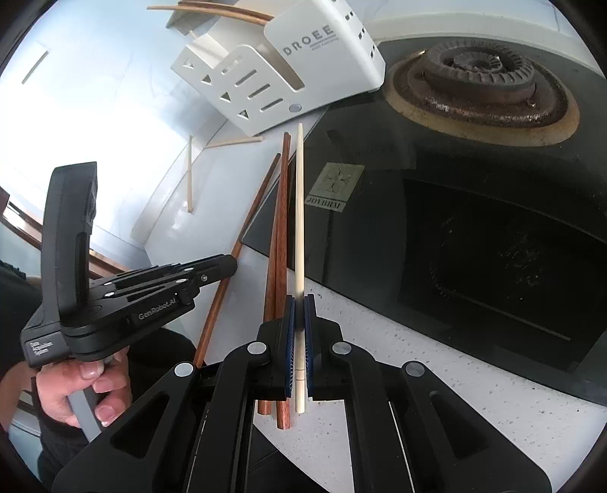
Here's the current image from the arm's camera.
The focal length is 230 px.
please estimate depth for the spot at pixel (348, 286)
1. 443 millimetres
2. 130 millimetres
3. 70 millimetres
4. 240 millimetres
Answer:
2
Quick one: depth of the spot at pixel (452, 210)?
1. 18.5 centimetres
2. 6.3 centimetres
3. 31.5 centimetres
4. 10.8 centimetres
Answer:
4
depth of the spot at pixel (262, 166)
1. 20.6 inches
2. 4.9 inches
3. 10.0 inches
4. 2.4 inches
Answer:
3
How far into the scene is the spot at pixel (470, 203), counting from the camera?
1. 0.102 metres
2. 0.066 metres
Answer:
1
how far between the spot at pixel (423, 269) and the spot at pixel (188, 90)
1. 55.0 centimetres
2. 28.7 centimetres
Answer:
1
